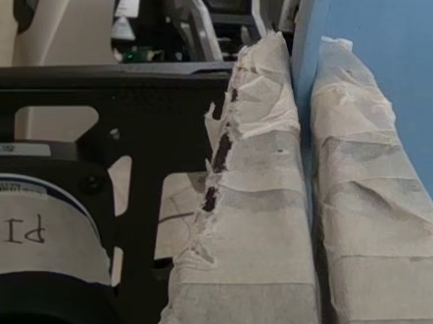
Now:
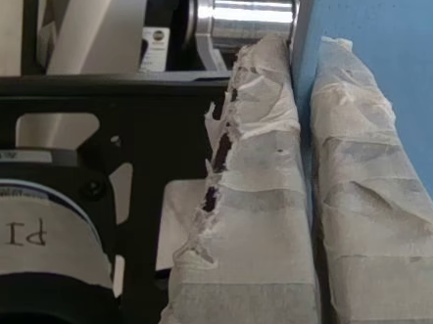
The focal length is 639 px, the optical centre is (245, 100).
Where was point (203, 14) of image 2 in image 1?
out of view
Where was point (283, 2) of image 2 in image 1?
out of view
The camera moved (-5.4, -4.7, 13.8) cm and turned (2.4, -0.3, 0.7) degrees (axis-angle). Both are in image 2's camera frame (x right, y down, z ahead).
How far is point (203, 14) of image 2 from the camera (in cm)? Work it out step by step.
Match in image 1: out of view, so can't triangulate
Depth ≈ 80.2 cm
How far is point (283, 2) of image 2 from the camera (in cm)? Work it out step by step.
Match in image 1: out of view, so can't triangulate
Depth ≈ 81.9 cm
